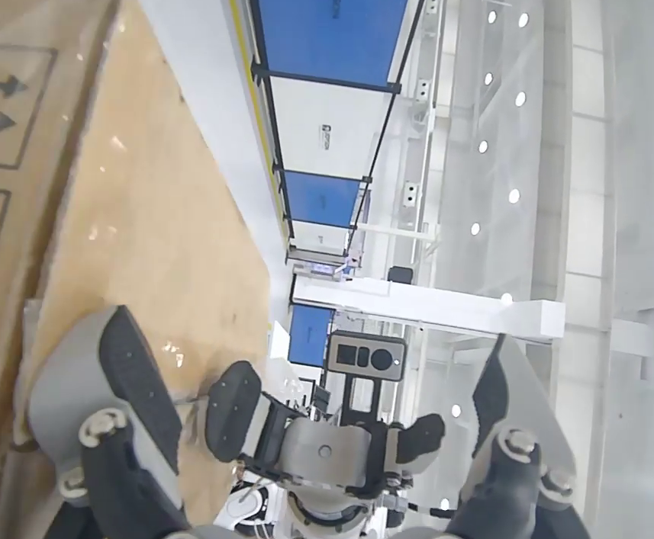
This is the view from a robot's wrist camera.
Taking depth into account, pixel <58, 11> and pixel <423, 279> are 7.15 m apart.
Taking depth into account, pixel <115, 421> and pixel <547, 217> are 6.36 m apart.
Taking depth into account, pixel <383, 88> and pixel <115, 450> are 3.26 m apart.
